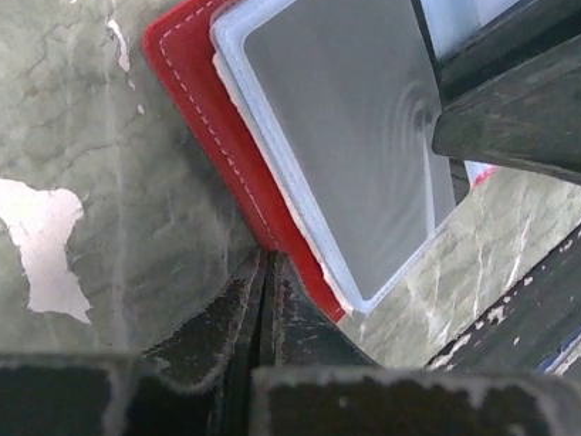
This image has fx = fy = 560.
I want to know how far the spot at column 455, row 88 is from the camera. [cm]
I'd estimate 15.8 cm.
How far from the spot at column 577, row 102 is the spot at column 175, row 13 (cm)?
Estimated: 9.1 cm.
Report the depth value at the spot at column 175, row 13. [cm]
11.4 cm.
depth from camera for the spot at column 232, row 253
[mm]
Approximately 148 mm.
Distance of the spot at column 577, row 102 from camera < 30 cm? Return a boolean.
True
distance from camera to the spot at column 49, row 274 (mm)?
The spot at column 49, row 274 sits about 122 mm away.
